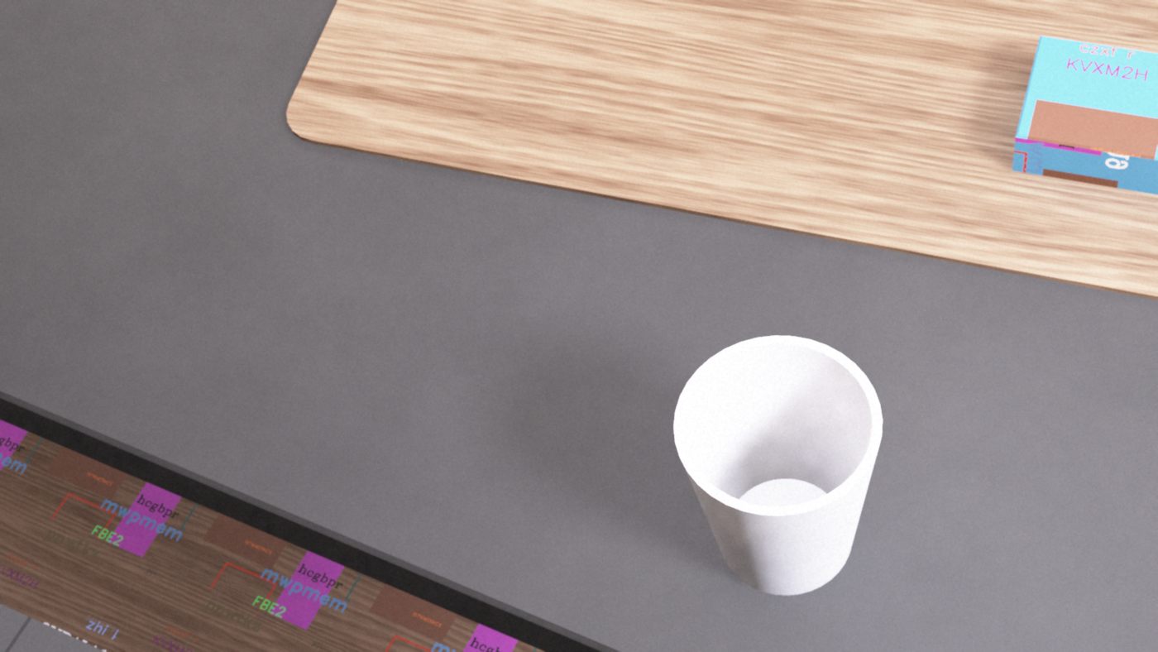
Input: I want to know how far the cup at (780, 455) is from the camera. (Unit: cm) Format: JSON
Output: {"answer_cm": 75.9}
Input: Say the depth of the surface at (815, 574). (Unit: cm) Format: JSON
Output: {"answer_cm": 73.6}
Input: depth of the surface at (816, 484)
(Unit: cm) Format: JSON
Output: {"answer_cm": 76.6}
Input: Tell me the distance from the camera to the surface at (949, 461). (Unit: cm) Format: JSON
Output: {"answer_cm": 77.1}
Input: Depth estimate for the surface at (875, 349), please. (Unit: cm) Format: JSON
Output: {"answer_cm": 80.0}
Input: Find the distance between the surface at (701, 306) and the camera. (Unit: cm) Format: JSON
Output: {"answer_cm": 81.9}
